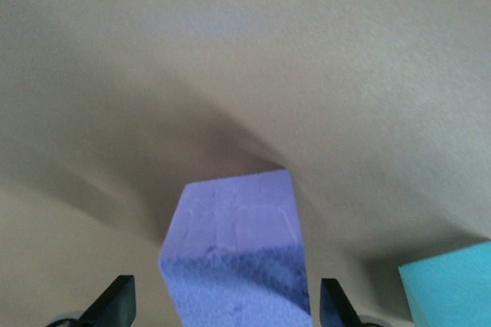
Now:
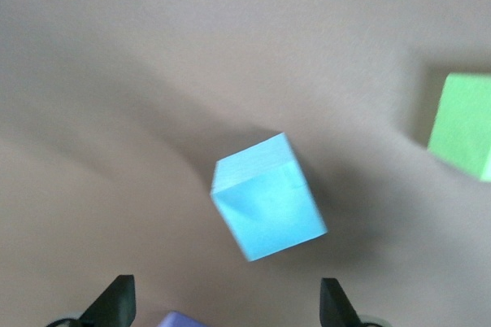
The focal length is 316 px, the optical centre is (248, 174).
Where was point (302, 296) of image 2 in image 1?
out of view
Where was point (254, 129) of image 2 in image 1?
[457, 235]
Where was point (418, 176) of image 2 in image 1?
out of view
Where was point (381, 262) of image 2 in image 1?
out of view
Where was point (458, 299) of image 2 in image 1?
out of view
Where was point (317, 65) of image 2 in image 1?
out of view
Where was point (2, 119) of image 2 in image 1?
[136, 214]
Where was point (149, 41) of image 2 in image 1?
[356, 132]
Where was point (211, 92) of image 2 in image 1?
[418, 193]
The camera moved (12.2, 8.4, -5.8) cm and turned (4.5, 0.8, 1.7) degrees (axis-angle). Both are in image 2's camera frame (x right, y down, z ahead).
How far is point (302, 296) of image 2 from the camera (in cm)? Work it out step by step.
In image 1: out of view, so can't triangulate
Depth ≈ 31.6 cm
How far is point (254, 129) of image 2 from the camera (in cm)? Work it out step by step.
In image 1: (457, 235)
Lens distortion: small
Corrected for the turn = (457, 235) rotated by (-4.5, -0.8, -1.7) degrees = (456, 254)
Parallax in x = 456 − 254 = 202 px
Pixels from centre = 456 − 248 = 208 px
Depth = (focal length × move right − pixels from centre × move ahead) ÷ parallax = (316 × 12.2 − 208 × (-5.8)) ÷ 202 = (3855.2 − (-1206.4)) ÷ 202 = 5061.6 ÷ 202 = 25.1 cm
